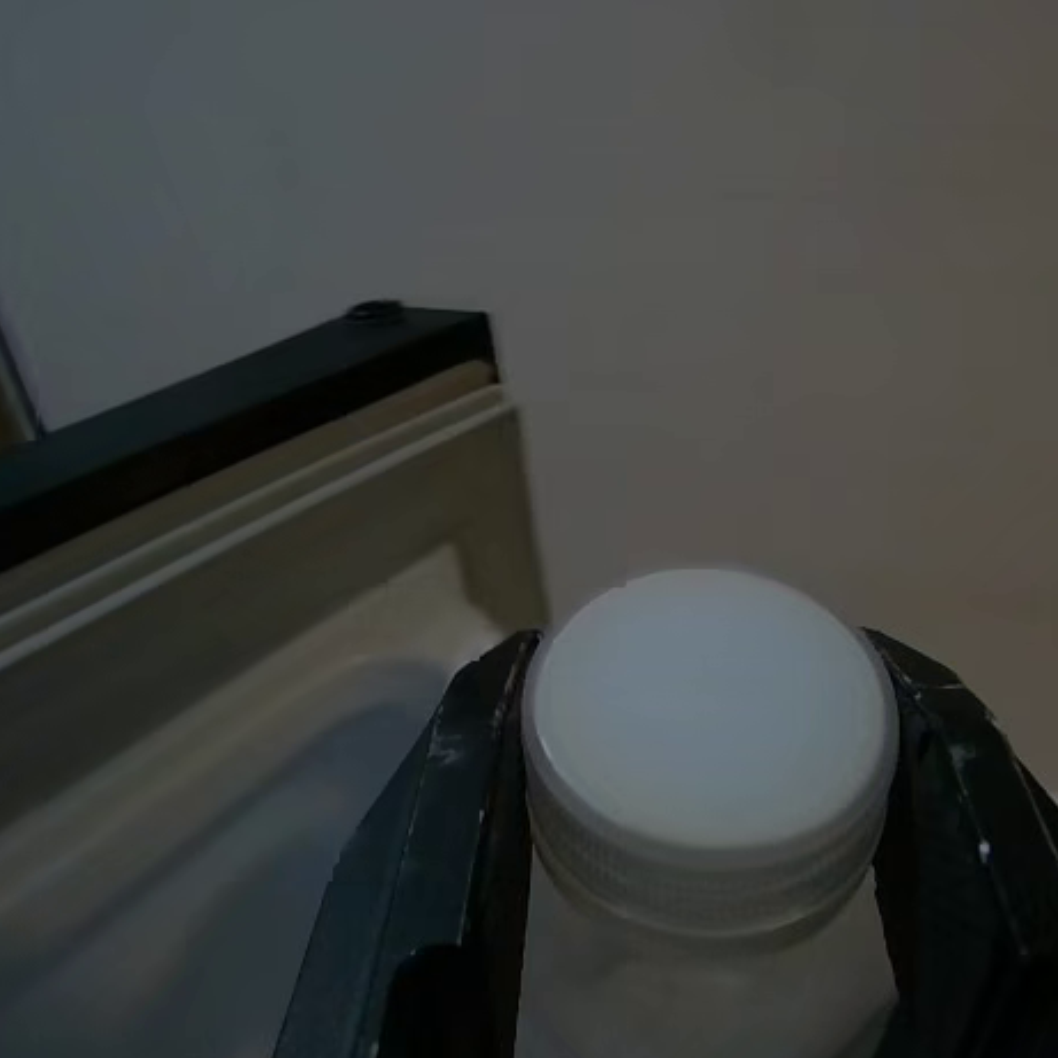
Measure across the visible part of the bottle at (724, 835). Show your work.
True span ≈ 3.1 cm
Edge pixels: (533, 834), (877, 837)
Span in pixels = √((877 − 533)² + (837 − 834)²) = 344 px
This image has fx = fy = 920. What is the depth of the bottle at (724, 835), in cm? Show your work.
Distance from the camera = focal length × true span ÷ span in pixels = 920 × 3.1 ÷ 344 = 8.3 cm
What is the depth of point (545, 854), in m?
0.085
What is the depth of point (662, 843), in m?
0.075
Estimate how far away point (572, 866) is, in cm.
8.1
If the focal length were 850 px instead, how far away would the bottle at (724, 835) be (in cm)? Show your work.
Distance from the camera = focal length × true span ÷ span in pixels = 850 × 3.1 ÷ 344 = 7.7 cm
